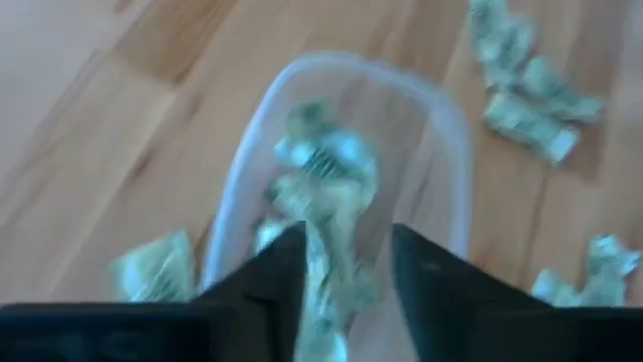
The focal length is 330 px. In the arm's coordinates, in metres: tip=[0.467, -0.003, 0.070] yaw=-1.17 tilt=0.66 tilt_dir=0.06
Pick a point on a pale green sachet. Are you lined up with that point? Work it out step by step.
Pale green sachet: at (324, 292)
Where the gripper would land if it went straight down: (316, 251)
Error right in the image ~ 0.004 m
Error up in the image ~ -0.019 m
Image right, in the arm's axes = (cos(yaw), sin(yaw)) = (cos(-1.17), sin(-1.17)) = (0.390, -0.921)
Image up, in the arm's axes = (-sin(yaw), cos(yaw)) = (0.921, 0.390)
Move = error right * image right + error up * image up = 0.004 * (0.390, -0.921) + (-0.019) * (0.921, 0.390) = (-0.016, -0.011) m
New position = tip + move = (0.467, -0.003) + (-0.016, -0.011) = (0.451, -0.014) m
Distance to move = sqrt((-0.016)**2 + (-0.011)**2) = 0.019 m
Lined up (within 0.02 m)? 0.019 < 0.02, so yes
